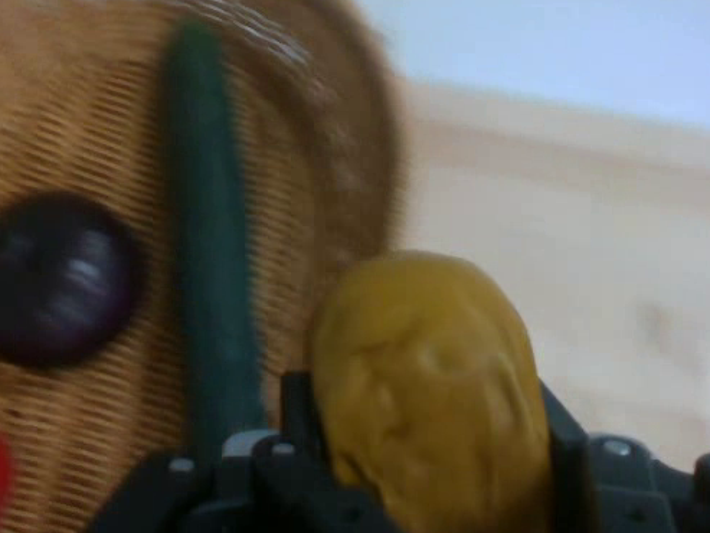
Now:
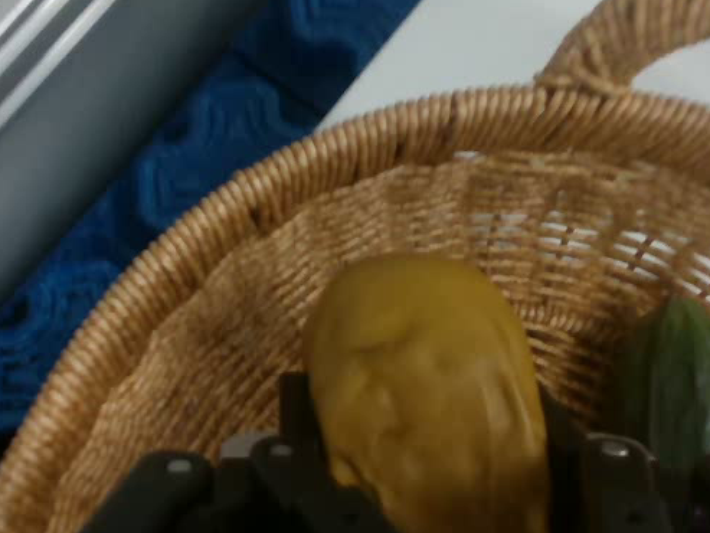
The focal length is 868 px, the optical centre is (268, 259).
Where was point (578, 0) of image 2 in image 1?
out of view
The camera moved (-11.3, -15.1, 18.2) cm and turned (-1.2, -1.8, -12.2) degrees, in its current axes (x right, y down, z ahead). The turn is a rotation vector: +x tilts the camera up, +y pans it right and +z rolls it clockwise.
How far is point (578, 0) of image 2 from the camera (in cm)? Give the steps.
Same point in image 1: out of view, so can't triangulate
Depth by eye ≈ 34.8 cm
